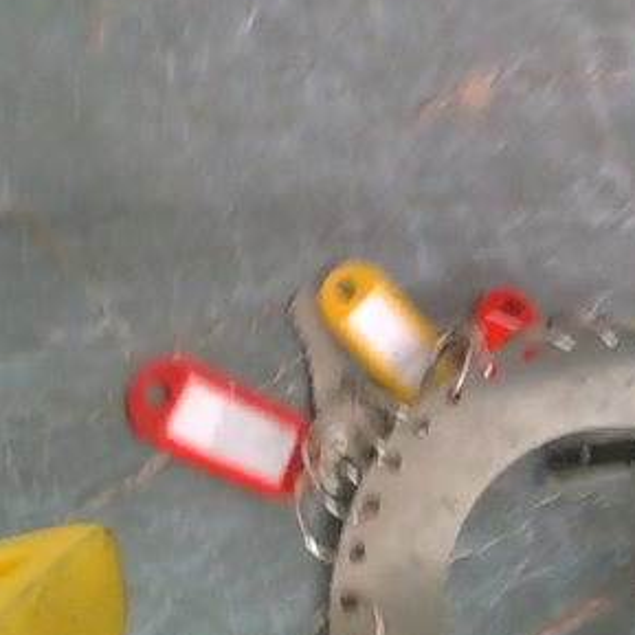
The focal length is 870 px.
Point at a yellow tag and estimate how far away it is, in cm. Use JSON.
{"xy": [379, 328], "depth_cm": 23.6}
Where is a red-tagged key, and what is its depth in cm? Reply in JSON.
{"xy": [218, 422], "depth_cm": 20.5}
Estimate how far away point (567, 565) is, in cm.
25.4
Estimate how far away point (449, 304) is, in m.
0.262
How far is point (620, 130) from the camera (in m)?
0.338
